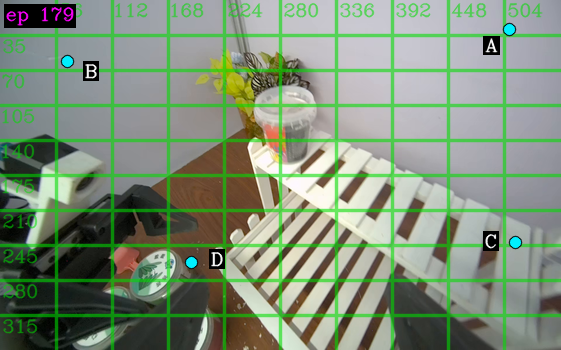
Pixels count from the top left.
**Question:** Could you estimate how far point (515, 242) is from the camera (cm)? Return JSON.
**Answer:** {"estimate_cm": 17}

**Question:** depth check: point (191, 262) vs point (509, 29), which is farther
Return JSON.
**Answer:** {"estimate": "point (191, 262)"}

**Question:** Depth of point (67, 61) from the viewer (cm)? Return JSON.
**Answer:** {"estimate_cm": 43}

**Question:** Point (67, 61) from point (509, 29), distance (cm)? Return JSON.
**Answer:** {"estimate_cm": 84}

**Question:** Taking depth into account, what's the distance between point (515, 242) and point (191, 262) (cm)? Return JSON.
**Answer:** {"estimate_cm": 55}

